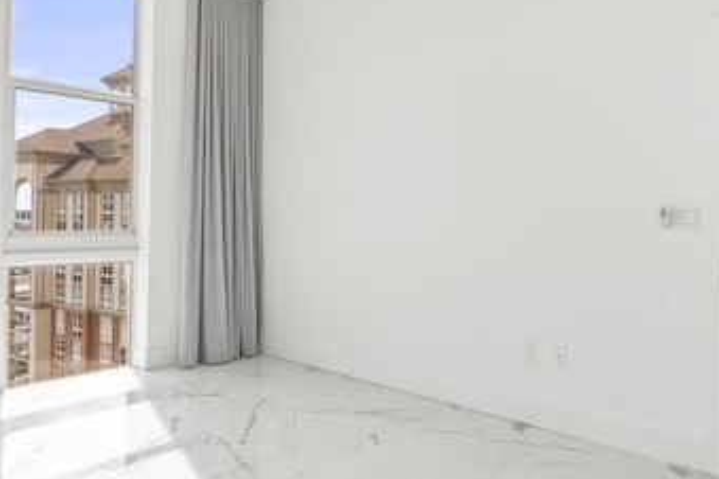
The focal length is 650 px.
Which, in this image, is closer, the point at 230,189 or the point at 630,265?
the point at 630,265

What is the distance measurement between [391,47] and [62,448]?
2.89 meters

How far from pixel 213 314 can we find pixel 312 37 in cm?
207

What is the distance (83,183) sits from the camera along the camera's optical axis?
161 inches

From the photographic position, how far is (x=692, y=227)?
2957mm

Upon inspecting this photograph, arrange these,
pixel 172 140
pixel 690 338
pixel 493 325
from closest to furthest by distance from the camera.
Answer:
pixel 690 338, pixel 493 325, pixel 172 140

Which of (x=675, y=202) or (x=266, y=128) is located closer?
(x=675, y=202)

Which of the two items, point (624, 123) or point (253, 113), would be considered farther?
point (253, 113)

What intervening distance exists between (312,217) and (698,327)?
2466mm

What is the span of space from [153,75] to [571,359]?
311 cm

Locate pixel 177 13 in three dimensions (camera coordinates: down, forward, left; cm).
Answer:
(-156, 432, 126)

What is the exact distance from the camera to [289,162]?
4648 mm

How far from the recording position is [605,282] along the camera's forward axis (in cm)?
324

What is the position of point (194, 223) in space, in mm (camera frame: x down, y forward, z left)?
(-113, 4377, 1146)

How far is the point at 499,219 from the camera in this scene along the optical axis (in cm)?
358

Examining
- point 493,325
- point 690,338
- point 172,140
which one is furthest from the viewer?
point 172,140

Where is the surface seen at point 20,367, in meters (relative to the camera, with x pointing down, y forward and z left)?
(0.78, 3.82, 2.07)

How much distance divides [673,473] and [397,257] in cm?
184

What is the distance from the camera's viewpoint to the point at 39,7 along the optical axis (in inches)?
147

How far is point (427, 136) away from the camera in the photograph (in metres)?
3.87

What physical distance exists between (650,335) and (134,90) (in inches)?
136

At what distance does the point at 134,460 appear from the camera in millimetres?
2843

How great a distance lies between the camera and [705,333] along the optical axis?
294cm
